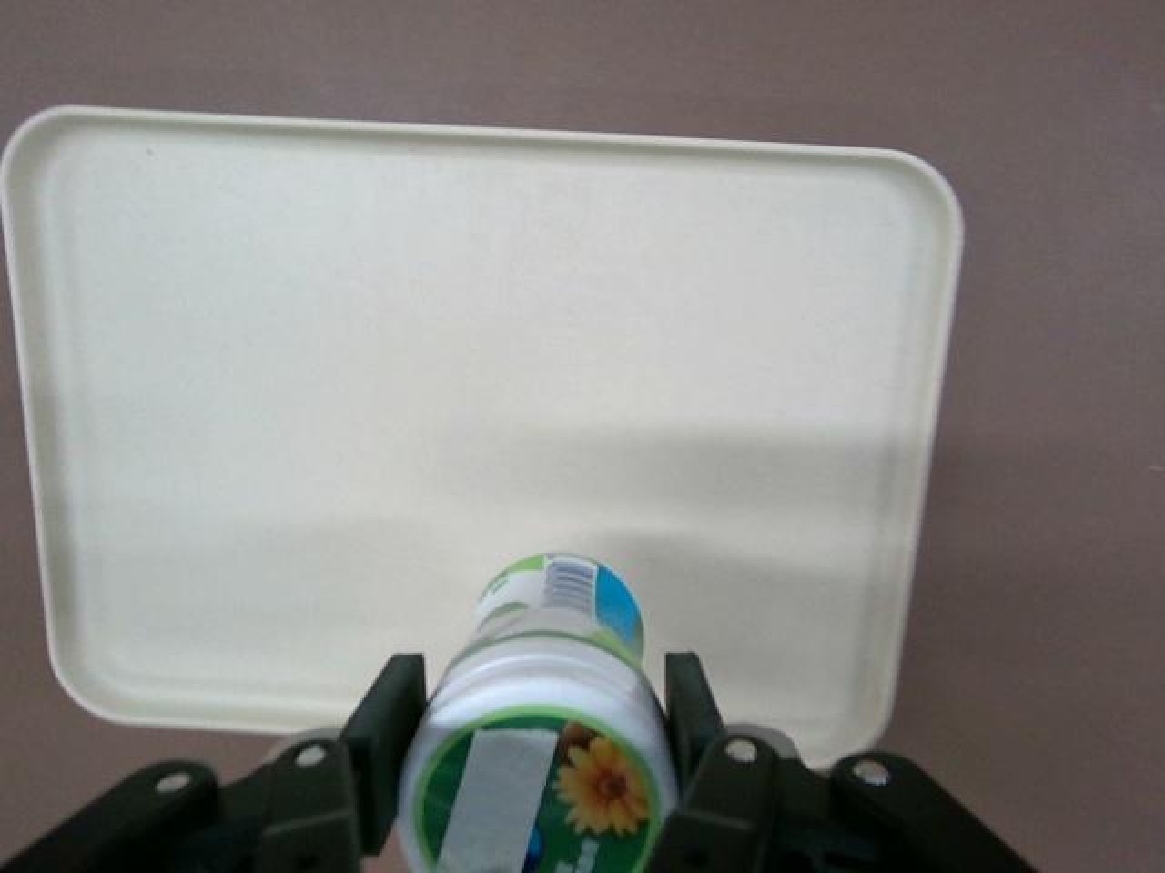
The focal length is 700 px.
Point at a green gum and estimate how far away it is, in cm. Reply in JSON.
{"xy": [541, 728], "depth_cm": 12.6}
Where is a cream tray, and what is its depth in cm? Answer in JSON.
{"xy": [472, 348], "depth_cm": 29.9}
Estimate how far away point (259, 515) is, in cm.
31.5
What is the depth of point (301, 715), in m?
0.33
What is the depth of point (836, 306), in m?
0.29
